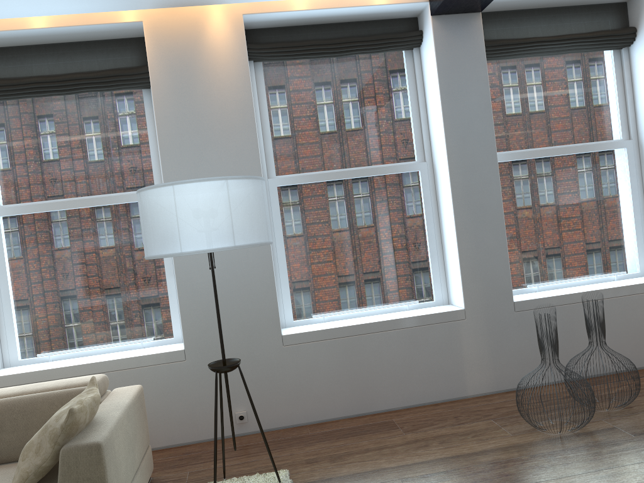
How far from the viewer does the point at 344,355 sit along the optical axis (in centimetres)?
411

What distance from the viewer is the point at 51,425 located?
2.57m

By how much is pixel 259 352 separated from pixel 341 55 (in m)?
2.37

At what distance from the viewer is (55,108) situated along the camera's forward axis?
418 cm

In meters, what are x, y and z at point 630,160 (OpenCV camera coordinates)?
(2.63, -0.69, 4.75)

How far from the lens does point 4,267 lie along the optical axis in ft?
13.5

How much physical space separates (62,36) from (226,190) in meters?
2.19

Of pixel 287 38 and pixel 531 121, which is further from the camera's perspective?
pixel 531 121

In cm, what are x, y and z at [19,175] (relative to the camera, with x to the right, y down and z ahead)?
(-225, -49, 415)

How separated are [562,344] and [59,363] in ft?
12.3

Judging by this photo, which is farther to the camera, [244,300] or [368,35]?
[368,35]

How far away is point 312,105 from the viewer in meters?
4.44

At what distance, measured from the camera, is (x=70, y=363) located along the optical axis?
3.93 metres

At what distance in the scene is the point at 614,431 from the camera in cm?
332

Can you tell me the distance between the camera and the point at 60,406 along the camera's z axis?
3.03 metres

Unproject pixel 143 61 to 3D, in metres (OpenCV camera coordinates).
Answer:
(-1.34, -1.35, 4.18)

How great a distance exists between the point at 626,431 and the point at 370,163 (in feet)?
8.37

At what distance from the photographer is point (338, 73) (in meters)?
4.46

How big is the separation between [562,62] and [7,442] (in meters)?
4.83

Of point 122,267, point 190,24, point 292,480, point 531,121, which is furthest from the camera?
point 531,121

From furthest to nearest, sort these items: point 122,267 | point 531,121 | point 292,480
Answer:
point 531,121, point 122,267, point 292,480

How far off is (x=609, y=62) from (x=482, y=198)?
1.80 meters

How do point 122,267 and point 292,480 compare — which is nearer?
point 292,480
